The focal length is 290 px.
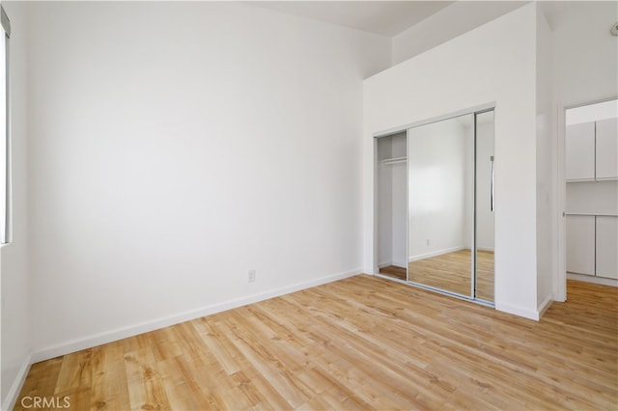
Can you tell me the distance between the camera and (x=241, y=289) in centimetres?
310

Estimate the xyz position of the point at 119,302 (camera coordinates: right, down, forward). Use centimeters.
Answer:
(-160, 82, 243)

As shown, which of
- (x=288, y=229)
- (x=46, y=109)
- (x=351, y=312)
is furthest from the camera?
(x=288, y=229)

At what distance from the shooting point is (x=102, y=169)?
235 centimetres

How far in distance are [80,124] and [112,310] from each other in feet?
4.99

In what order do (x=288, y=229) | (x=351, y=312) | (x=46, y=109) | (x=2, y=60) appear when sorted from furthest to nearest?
1. (x=288, y=229)
2. (x=351, y=312)
3. (x=46, y=109)
4. (x=2, y=60)

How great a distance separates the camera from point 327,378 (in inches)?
71.7

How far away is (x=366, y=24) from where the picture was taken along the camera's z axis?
405 cm

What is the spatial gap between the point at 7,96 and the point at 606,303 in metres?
5.35

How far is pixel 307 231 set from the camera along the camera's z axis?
11.9 feet

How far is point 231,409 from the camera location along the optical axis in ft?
5.16

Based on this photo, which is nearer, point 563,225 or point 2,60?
point 2,60

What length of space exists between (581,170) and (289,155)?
3.89 metres

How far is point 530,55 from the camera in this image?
260 cm

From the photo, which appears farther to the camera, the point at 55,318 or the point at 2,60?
the point at 55,318

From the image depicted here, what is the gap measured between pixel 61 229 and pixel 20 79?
106 cm

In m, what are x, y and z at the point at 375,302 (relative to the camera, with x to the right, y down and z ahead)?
(0.72, 1.05, 3.12)

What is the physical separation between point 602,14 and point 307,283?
13.8 ft

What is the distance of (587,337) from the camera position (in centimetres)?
230

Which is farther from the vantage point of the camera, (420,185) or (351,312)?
(420,185)

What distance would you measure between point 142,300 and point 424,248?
321 centimetres

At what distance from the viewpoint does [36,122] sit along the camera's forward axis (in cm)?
209

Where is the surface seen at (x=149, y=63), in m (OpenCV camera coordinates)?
(-1.42, -1.26, 2.54)
